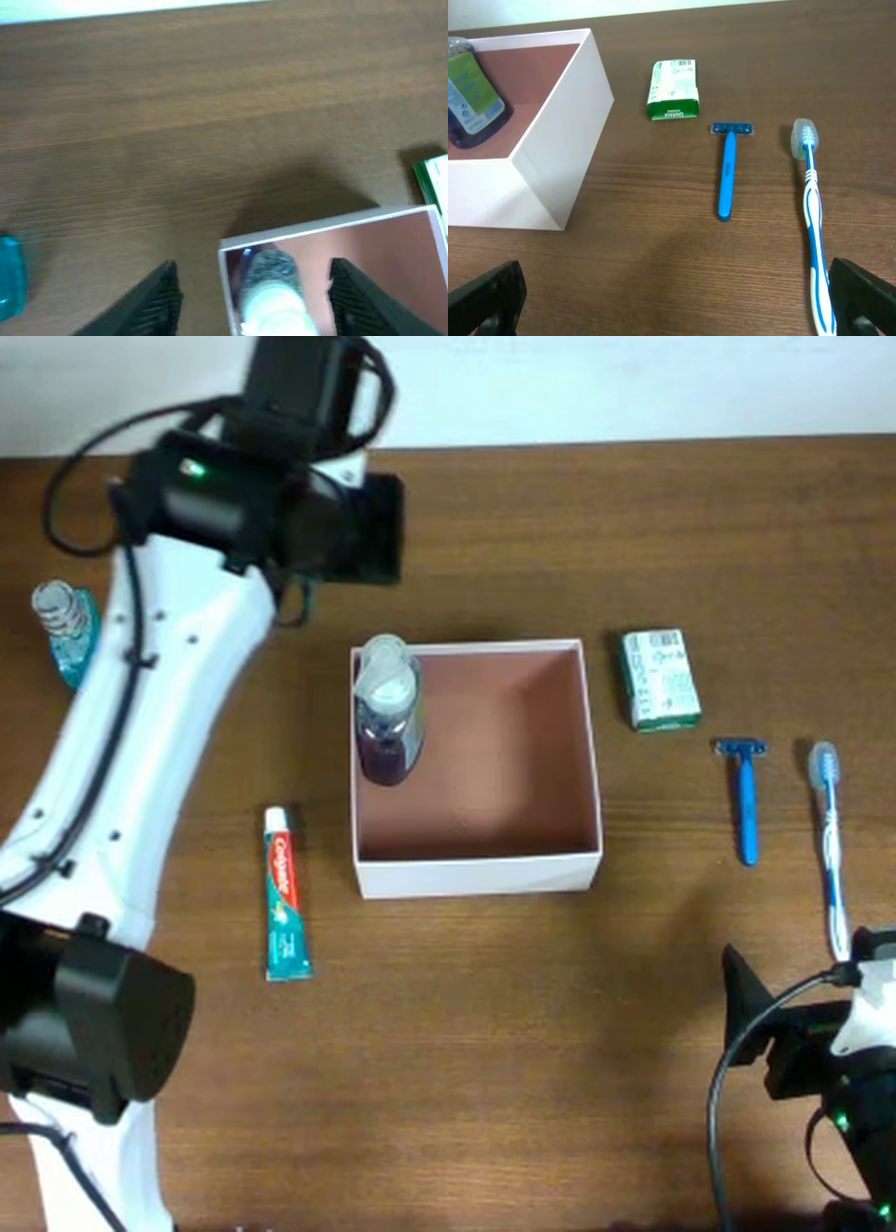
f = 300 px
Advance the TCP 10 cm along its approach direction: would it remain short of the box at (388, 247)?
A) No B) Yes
B
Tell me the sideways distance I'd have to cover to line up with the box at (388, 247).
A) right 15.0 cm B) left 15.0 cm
A
